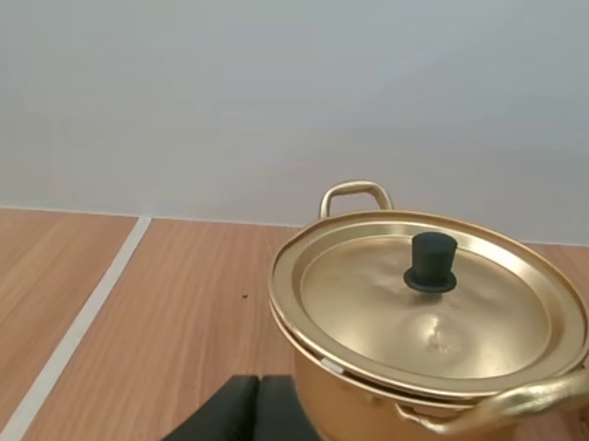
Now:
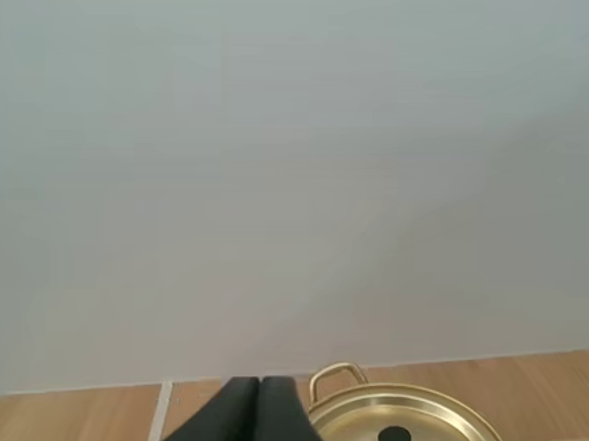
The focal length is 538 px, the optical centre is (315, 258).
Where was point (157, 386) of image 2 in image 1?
[132, 219]
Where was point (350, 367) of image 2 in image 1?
[373, 188]
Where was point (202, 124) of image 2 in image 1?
out of view
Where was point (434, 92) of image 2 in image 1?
out of view
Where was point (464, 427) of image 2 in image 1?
[519, 266]
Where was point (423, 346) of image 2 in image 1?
[456, 216]
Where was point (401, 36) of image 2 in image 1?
out of view
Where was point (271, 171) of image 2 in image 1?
out of view
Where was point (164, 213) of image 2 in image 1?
out of view
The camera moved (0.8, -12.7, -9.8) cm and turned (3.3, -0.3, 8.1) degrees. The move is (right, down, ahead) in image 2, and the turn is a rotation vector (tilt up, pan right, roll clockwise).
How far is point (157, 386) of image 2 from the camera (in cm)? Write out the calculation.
Match in image 1: (132, 219)
Lens distortion: small
With the camera's turn undone = (132, 219) rotated by (-3.3, 0.3, -8.1) degrees = (134, 276)
Parallax in y = 276 − 386 = -110 px
Pixels from centre = 276 − 258 = 18 px
Depth = (focal length × move down − pixels from centre × move ahead) / parallax = (538 × (-12.7) − 18 × (-9.8)) / (-110) = (-6832.6 − (-176.4)) / (-110) = -6656.2 / (-110) = 60.5 cm
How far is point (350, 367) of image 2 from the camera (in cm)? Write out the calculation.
Match in image 1: (373, 188)
Lens distortion: small
With the camera's turn undone = (373, 188) rotated by (-3.3, 0.3, -8.1) degrees = (367, 212)
Parallax in y = 212 − 367 = -155 px
Pixels from centre = 212 − 258 = -46 px
Depth = (focal length × move down − pixels from centre × move ahead) / parallax = (538 × (-12.7) − (-46) × (-9.8)) / (-155) = (-6832.6 − 450.8) / (-155) = -7283.4 / (-155) = 47.0 cm
